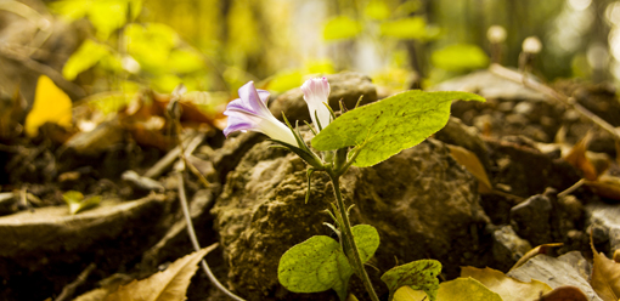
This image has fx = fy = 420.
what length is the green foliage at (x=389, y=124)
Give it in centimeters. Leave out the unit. 5.1
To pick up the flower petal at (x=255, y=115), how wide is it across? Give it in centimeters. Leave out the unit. 2.0
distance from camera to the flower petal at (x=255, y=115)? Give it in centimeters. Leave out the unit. 13.7
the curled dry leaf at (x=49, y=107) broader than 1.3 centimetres Yes.
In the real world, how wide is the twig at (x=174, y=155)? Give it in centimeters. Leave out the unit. 0.6
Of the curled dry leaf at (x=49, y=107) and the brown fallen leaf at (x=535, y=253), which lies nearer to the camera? brown fallen leaf
